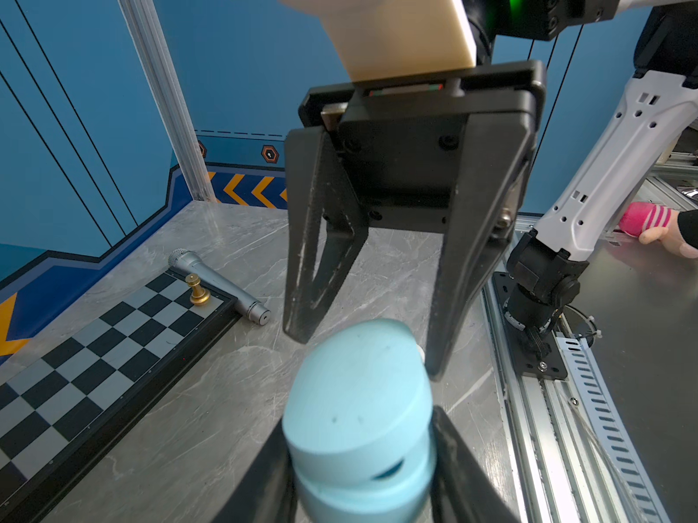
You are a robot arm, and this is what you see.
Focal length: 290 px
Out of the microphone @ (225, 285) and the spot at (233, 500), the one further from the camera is the microphone @ (225, 285).
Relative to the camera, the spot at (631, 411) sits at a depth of 36.6 centimeters.
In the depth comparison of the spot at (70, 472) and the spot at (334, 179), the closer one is the spot at (334, 179).
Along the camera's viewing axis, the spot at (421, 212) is 14.4 centimeters out.
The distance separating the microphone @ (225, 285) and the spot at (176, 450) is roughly 22.2 centimeters.
